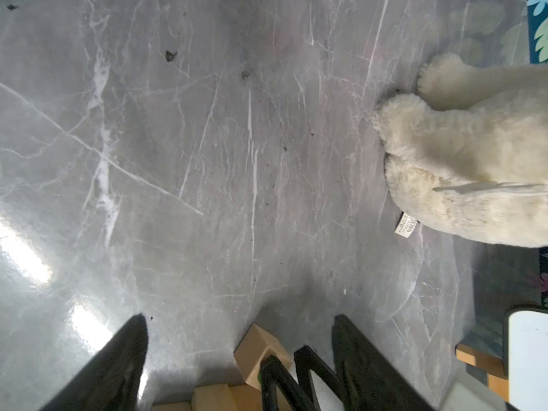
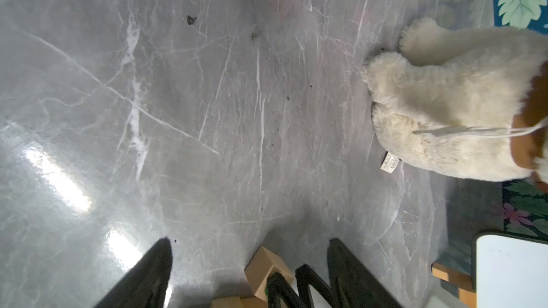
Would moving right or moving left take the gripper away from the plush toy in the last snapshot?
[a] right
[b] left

[b]

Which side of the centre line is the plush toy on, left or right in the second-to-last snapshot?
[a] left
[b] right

[b]

